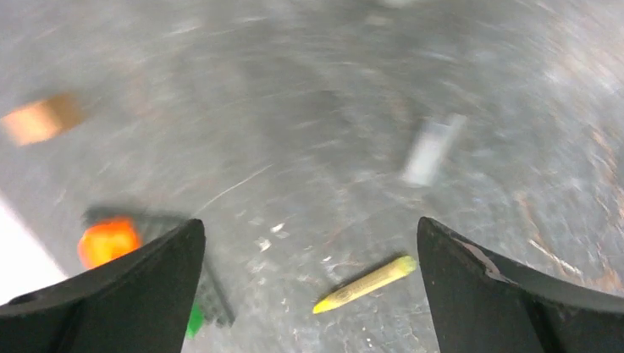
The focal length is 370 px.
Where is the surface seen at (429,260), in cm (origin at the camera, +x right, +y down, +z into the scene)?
(4.3, 3.0, 13.2)

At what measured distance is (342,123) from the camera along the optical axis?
201 millimetres

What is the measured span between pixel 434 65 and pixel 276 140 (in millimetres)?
100

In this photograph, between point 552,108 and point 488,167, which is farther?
point 488,167

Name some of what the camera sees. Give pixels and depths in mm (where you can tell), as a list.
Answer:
- blurred clear cap (430,149)
- tan-yellow pen (365,284): 251 mm

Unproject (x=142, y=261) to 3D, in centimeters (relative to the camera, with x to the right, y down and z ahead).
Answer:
(-4.6, 2.3, 9.9)

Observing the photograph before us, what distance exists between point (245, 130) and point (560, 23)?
16.6 centimetres

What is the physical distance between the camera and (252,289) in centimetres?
32.2

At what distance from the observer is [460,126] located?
17.7 cm

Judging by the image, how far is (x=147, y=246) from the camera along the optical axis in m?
0.112

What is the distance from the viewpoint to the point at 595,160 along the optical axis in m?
0.162

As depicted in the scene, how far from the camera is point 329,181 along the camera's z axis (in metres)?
0.225

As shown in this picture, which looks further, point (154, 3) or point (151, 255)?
point (154, 3)

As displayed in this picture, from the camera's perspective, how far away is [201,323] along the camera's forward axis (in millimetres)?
365

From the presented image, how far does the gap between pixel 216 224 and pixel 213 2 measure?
0.165 m

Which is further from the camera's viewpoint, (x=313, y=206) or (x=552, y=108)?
(x=313, y=206)

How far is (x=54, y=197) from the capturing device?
36.7 centimetres

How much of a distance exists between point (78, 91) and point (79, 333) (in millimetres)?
251
